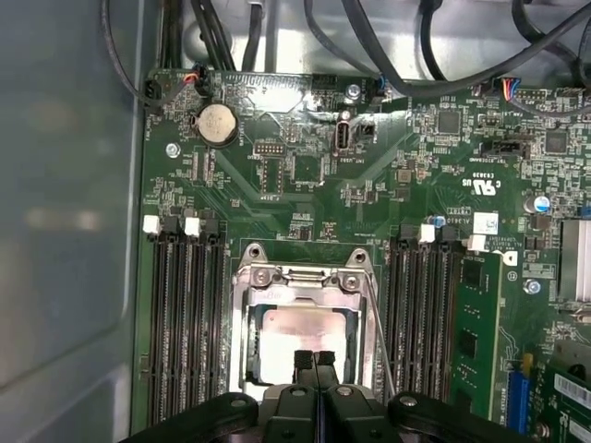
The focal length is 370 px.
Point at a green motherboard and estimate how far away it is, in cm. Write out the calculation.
Pixel: (456, 189)
Edges: (140, 251), (561, 252)
Span in pixels = √((561 - 140)² + (252 - 251)²) = 421 px
Actual span ≈ 22.3 cm
Depth = focal length × actual span / span in pixels = 370 × 22.3 / 421 = 19.6 cm
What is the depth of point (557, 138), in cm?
19.2
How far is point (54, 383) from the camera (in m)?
0.135
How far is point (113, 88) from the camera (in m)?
0.166
